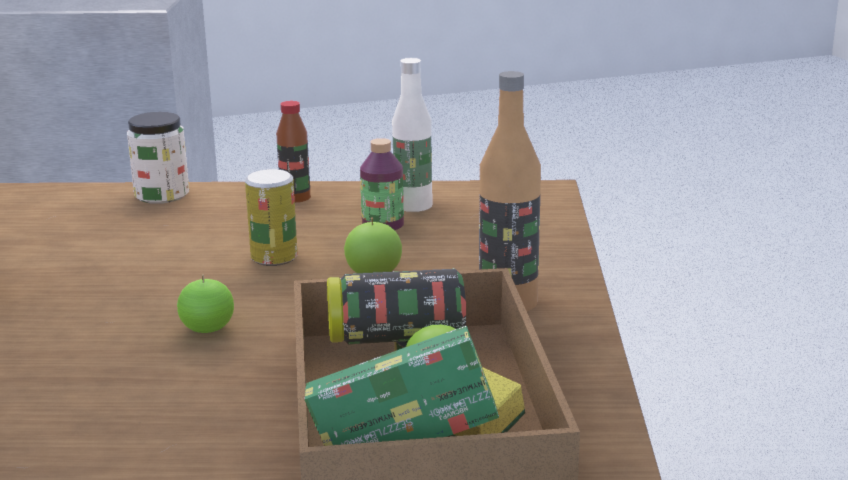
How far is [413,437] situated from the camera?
1.125 m

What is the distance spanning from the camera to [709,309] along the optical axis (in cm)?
306.9

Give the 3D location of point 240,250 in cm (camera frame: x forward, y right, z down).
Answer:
(171.3, -26.4, 1.5)

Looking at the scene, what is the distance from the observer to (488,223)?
147.5 cm

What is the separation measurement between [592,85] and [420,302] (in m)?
3.915

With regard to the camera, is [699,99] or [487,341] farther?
[699,99]

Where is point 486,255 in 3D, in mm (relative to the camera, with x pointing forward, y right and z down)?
(1494, 78, 19)

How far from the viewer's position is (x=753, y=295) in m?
3.143

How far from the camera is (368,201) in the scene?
1.759 metres

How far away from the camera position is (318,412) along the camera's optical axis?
3.649 feet

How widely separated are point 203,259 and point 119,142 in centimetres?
116.5

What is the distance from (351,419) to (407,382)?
64 millimetres

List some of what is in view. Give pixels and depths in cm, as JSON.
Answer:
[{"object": "box", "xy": [404, 394], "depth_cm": 111.2}]

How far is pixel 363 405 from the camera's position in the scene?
43.81 inches

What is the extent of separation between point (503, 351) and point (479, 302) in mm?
80

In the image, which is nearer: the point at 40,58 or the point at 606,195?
the point at 40,58

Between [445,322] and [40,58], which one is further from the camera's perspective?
[40,58]

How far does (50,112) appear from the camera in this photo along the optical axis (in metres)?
2.728
